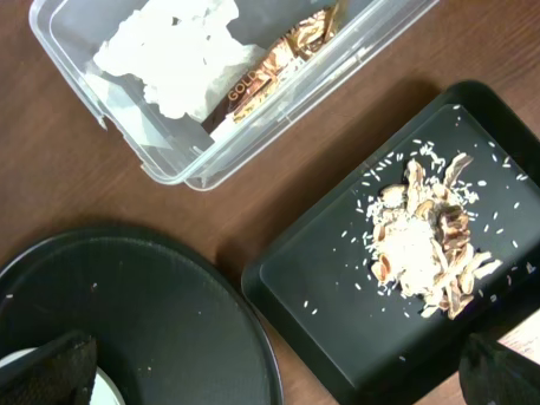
Advance the TCP 500 millimetres along its approach direction: would it remain short of the black rectangular tray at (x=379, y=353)? Write 1 for yes and 0 for no. Answer: 0
From the tips of the fingers, how far forward along the approach axis is the gold-brown wrapper? [millimeters] Answer: 299
Which way is the black rectangular tray from the fingertips, left or right, and how far? [millimeters] Use signs: + is right. Answer: 99
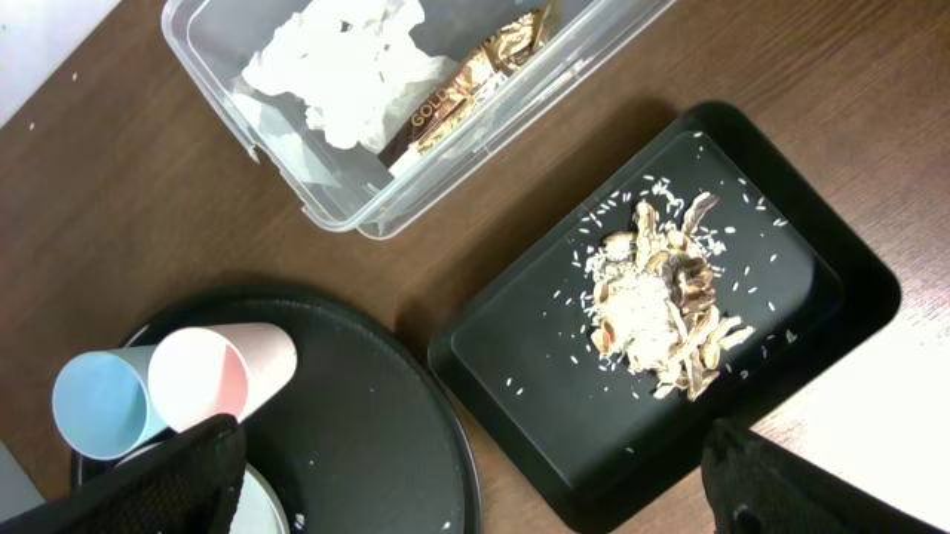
Advance the TCP 260 millimetres along its approach direction: would it remain short of the shallow black tray at (x=601, y=444)? Write 1 for yes and 0 for no. Answer: 0
From the tips of the fingers, how far forward along the approach axis is the gold-brown wrapper at (x=506, y=51)? [millimeters] Answer: 298
Which way is the blue cup from the fingertips, left or right, and how far? [millimeters] Positive means right. Answer: -270
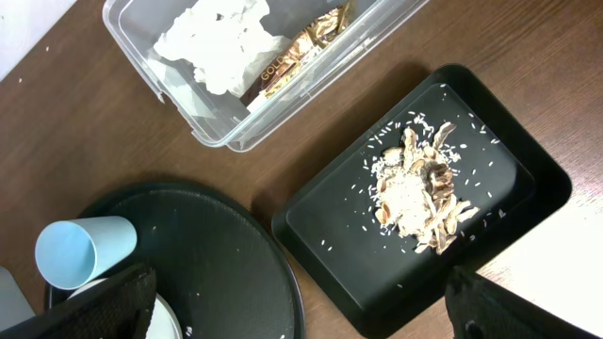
Advance the TCP 100 millimetres along its approach direction: would it remain short of the shallow black tray at (x=371, y=264)? Write 1 for yes and 0 for no. Answer: 1
From the tips of the fingers, how far forward along the approach axis is the blue cup? [millimeters] Answer: 224
Which way is the shallow black tray at (x=371, y=264) from the fingertips, left or right, and how far? [millimeters] Use signs: + is right. Answer: 87
